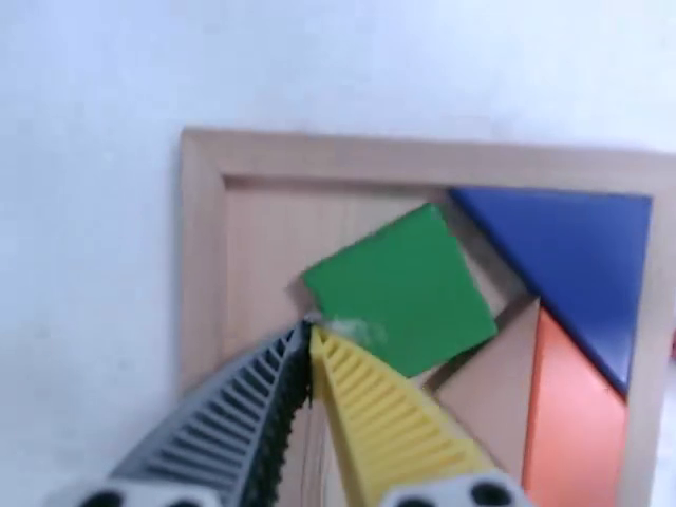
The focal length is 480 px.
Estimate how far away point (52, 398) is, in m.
0.12
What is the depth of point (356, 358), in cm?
10.6
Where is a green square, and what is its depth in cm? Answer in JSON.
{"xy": [401, 288], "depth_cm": 11.4}
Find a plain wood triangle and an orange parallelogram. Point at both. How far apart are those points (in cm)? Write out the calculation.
Plain wood triangle: at (491, 370), depth ≈ 11.5 cm
Orange parallelogram: at (576, 413), depth ≈ 11.6 cm
Offset in the image plane ≈ 2.3 cm
Depth offset = 11.6 - 11.5 = 0.1 cm
Straight-line distance = √(offset in the image plane² + depth offset²) = √(2.3² + 0.1²) = 2.3 cm
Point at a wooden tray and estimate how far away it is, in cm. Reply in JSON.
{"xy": [202, 255], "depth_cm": 11.3}
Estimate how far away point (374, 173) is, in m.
0.11
